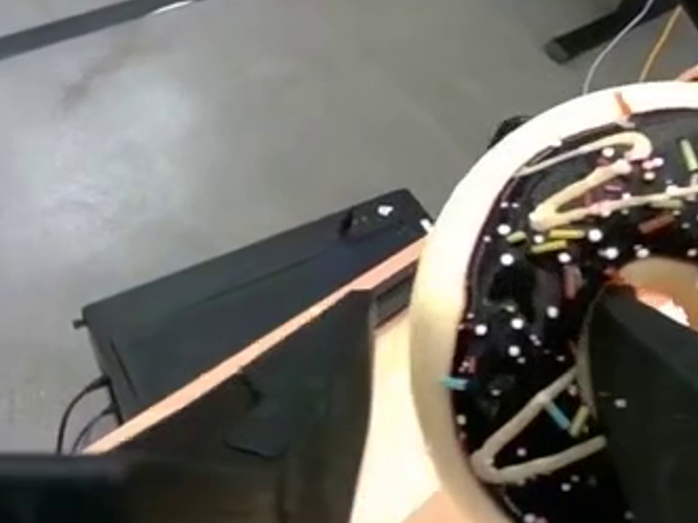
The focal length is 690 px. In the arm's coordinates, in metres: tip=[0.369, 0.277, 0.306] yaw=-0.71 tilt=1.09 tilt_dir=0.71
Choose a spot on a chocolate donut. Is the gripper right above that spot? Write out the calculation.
Chocolate donut: pixel (534, 306)
Where the gripper would land: (488, 322)
Gap right in the image ≈ 0.007 m
Gap up in the image ≈ 0.002 m
Image right, in the arm's axes = (cos(yaw), sin(yaw)) = (cos(-0.71), sin(-0.71)) = (0.758, -0.652)
Image up, in the arm's axes = (-sin(yaw), cos(yaw)) = (0.652, 0.758)
Move = gap right · image right + gap up · image up = 0.007 · (0.758, -0.652) + 0.002 · (0.652, 0.758) = (0.007, -0.003) m
Goal = tip + move = (0.369, 0.277) + (0.007, -0.003) = (0.376, 0.274) m
Length of the move = √(0.007² + (-0.003)²) = 0.008 m
Lined up (within 0.02 m)? 0.008 < 0.02, so yes
